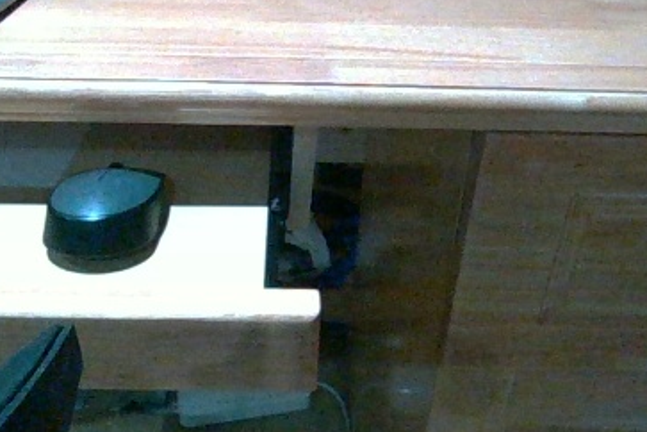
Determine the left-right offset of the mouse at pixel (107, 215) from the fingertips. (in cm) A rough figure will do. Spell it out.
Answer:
left by ten centimetres
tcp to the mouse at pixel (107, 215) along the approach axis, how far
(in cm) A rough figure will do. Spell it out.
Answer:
twenty-three centimetres
